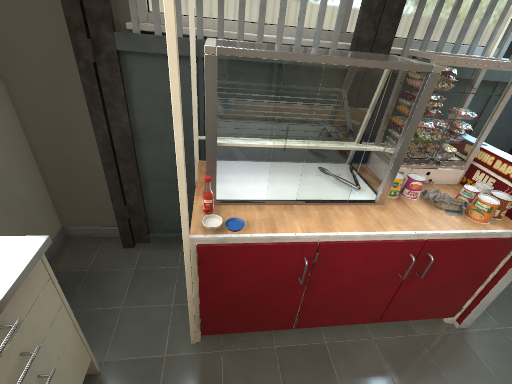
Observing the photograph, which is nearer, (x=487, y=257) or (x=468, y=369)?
(x=487, y=257)

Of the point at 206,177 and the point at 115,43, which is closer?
the point at 206,177

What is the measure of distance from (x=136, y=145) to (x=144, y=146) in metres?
0.046

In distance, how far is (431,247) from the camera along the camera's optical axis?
4.150ft

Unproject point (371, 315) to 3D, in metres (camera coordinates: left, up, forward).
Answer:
(-0.668, -0.714, 1.542)

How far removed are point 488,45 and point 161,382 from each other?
2568mm

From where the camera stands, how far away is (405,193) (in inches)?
57.95

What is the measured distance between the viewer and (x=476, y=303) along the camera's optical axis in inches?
62.59

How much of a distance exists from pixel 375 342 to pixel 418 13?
1.860 metres

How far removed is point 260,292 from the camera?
4.251 feet

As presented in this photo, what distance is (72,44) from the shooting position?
4.216 ft

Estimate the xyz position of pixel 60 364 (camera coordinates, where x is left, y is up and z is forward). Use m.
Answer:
(0.733, -0.646, 0.999)

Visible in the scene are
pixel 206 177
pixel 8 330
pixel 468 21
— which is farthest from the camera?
pixel 468 21

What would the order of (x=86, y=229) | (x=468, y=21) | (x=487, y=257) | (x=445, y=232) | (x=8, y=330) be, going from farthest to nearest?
(x=86, y=229) → (x=468, y=21) → (x=487, y=257) → (x=445, y=232) → (x=8, y=330)

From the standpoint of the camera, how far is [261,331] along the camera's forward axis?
1590 mm

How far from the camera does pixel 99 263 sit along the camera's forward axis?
189.7 centimetres

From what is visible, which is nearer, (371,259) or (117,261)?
(371,259)

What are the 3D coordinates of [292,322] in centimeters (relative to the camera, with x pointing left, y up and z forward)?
(-20.3, -72.5, 148.0)

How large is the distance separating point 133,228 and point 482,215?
2.115 meters

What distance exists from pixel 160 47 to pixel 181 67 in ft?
0.437

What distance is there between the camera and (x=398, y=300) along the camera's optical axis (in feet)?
4.883

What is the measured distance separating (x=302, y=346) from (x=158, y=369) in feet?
2.587

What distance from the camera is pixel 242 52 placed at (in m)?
0.920
